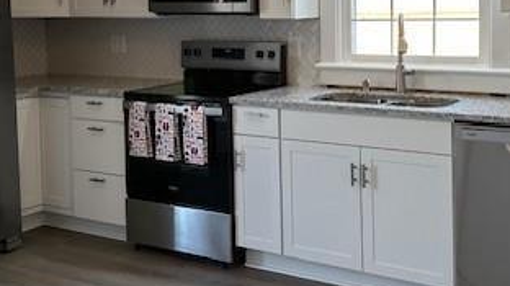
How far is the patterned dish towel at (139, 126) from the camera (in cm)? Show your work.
Edge pixels: (137, 100), (140, 157)
True span ≈ 31.4 cm
Span in pixels = √((140 - 137)² + (157 - 100)²) = 57 px
Focal length ≈ 730 px
Depth = focal length × true span / span in pixels = 730 × 31.4 / 57 = 402.1 cm
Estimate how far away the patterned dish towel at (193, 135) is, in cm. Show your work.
Edge pixels: (195, 104), (195, 165)
True span ≈ 31.5 cm
Span in pixels = 165 - 104 = 61 px
Depth = focal length × true span / span in pixels = 730 × 31.5 / 61 = 377.0 cm
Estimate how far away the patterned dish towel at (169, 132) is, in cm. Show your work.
Edge pixels: (166, 103), (168, 162)
True span ≈ 31.5 cm
Span in pixels = √((168 - 166)² + (162 - 103)²) = 59 px
Depth = focal length × true span / span in pixels = 730 × 31.5 / 59 = 389.7 cm
